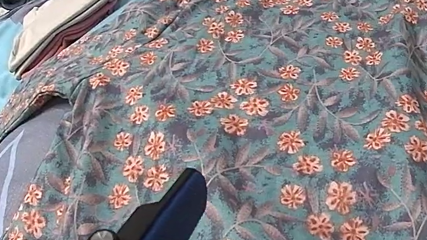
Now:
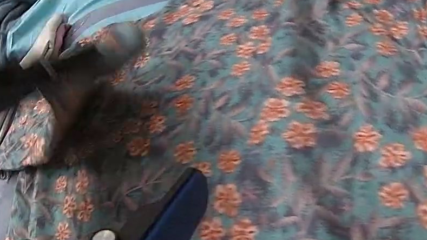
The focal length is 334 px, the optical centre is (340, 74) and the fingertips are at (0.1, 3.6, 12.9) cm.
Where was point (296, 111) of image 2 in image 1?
[415, 128]
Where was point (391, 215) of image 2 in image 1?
out of view
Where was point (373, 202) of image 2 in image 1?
out of view
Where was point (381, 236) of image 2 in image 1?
out of view
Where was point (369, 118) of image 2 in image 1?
out of view
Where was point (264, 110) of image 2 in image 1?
[385, 120]
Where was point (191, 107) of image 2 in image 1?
[298, 98]
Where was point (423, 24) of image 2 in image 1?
out of view
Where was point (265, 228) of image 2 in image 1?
[376, 230]
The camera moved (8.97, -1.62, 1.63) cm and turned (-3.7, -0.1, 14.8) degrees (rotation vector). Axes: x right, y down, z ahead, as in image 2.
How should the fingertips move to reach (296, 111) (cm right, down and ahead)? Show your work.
Same point in image 1: (415, 128)
Lens distortion: small
With the camera's turn undone = (415, 128) rotated by (3.7, 0.1, -14.8) degrees = (424, 85)
Parallax in x = 424 - 296 = 128 px
Pixels from centre = 424 - 340 = 84 px
Depth = (focal length · move right - pixels from centre · move ahead) / parallax = (334 · 8.97 - 84 · 1.63) / 128 = (2995.98 - 136.92) / 128 = 2859.06 / 128 = 22.3 cm
Right of the camera = (x - centre x) · depth / focal length = (296 - 340) · 22.3 / 334 = -2.9 cm
Down from the camera = (y - centre y) · depth / focal length = (111 - 74) · 22.3 / 334 = 2.5 cm
From the fingertips = (right, down, depth) - fingertips = (-2.9, 2.5, 22.3) - (0.1, 3.6, 12.9) = (-3.0, -1.1, 9.4) cm
If I closed now, would that point be between the fingertips? no
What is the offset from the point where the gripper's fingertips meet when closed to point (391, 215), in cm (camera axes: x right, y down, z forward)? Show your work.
Same point in image 1: out of view, so can't triangulate
Depth ≈ 17.9 cm
Right of the camera ≈ 2.9 cm
Down from the camera ≈ 8.1 cm
From the fingertips = (right, down, depth) - fingertips = (2.9, 8.1, 17.9) - (0.1, 3.6, 12.9) = (2.8, 4.5, 5.0) cm
If I closed now, would that point be between the fingertips? no
